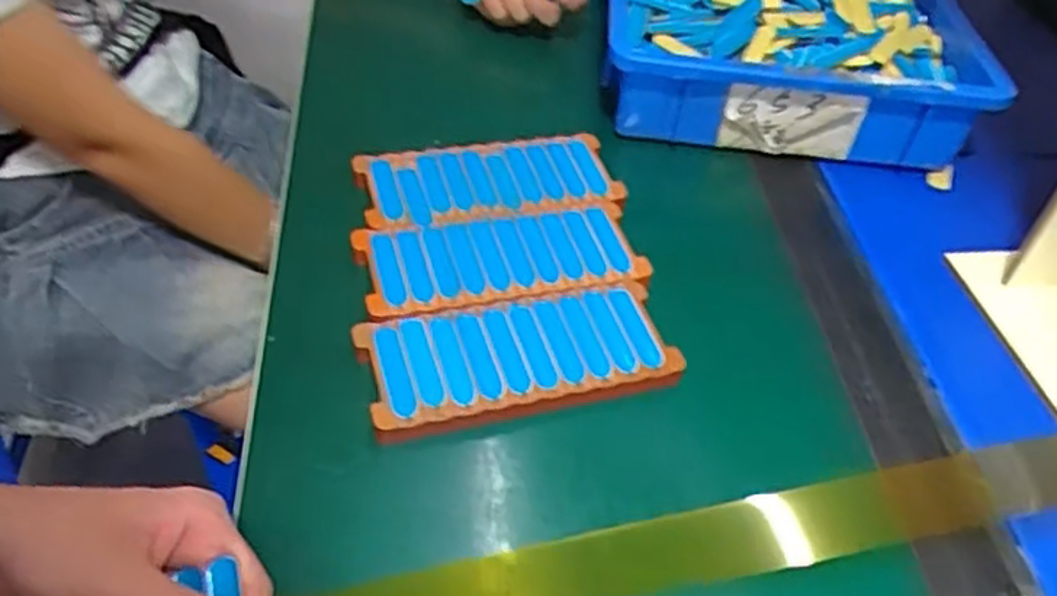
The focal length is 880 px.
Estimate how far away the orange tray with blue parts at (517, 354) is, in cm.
50.0
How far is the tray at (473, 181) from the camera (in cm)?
60.1
